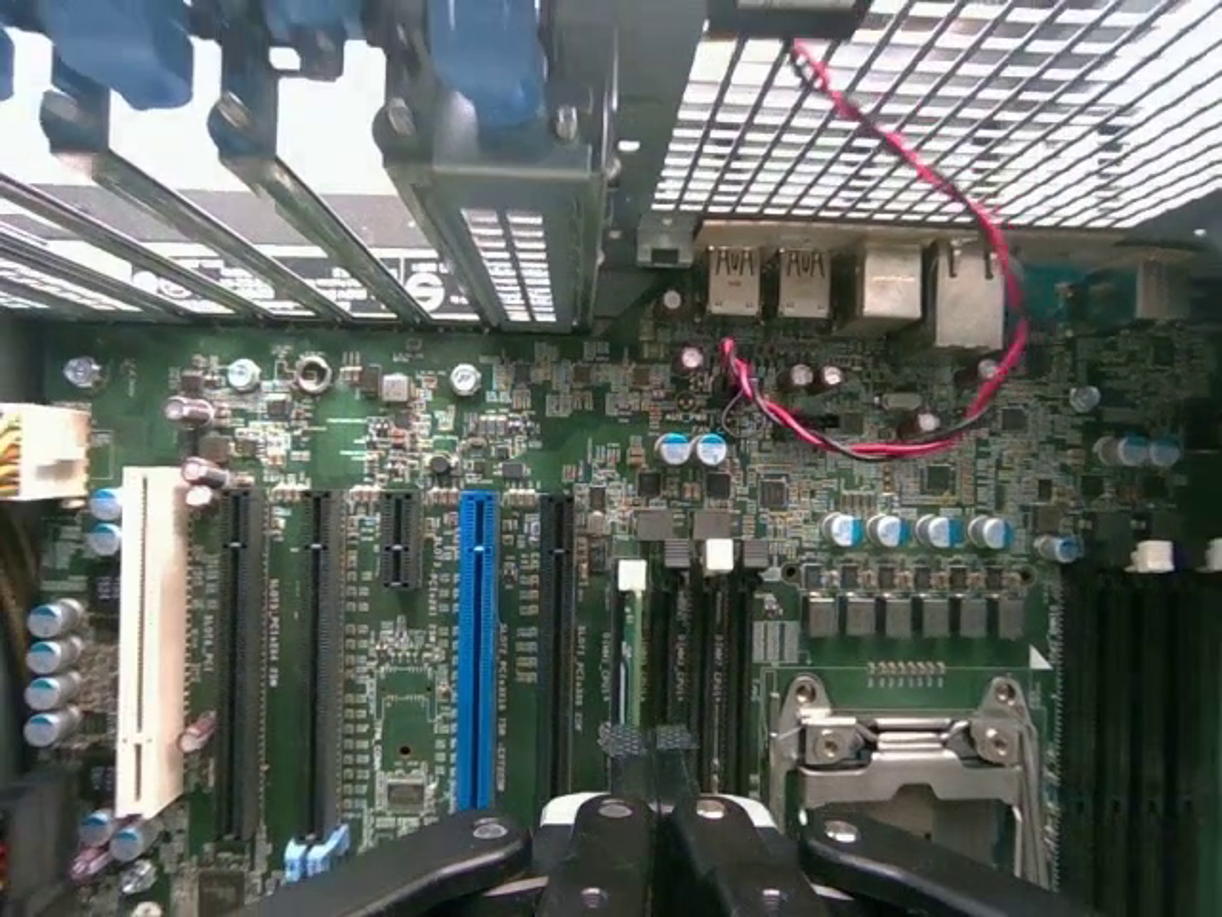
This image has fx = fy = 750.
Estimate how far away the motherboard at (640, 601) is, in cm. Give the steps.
Physical size: about 27.0 cm
Opposite edges: (76, 623), (1065, 586)
Apparent size = sqrt((1065 - 76)^2 + (623 - 586)^2) = 990 px
Depth = focal length * physical size / apparent size = 750 * 27.0 / 990 = 20.5 cm
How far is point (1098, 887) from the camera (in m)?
0.21
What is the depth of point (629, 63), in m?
0.10
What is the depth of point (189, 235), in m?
0.13
